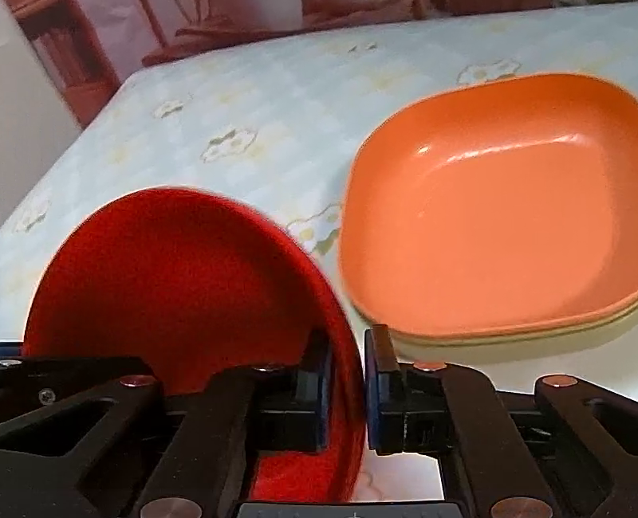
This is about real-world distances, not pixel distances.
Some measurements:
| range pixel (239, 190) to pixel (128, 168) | 6 inches |
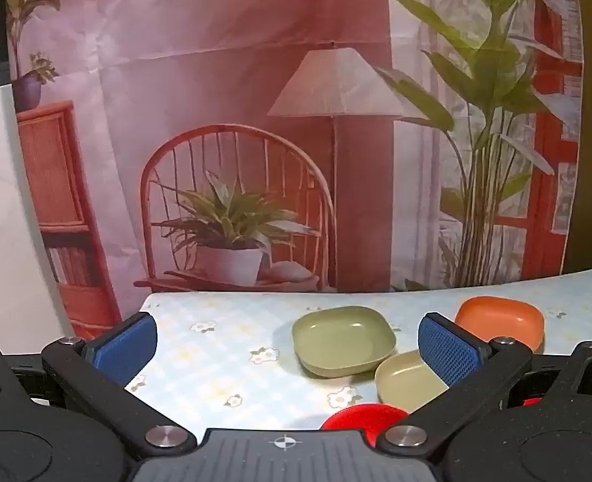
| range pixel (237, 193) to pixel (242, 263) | 6 inches |
